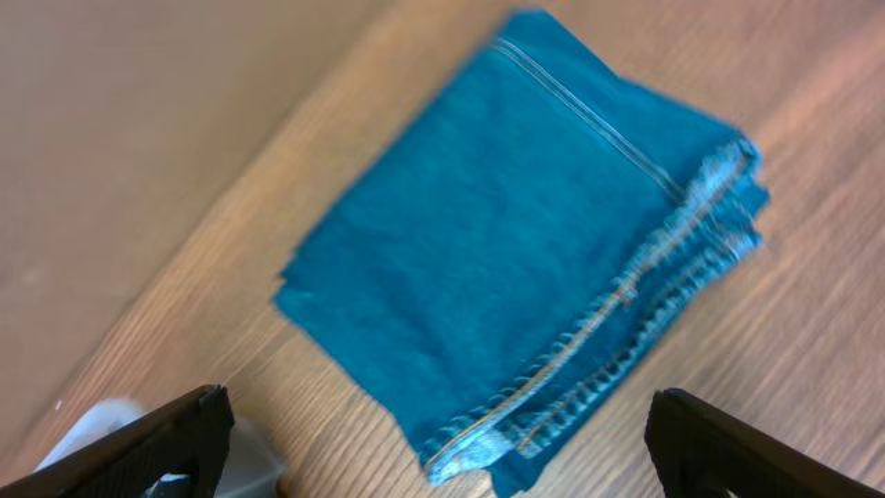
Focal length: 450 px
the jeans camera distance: 32.7cm.
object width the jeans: 29.8cm.
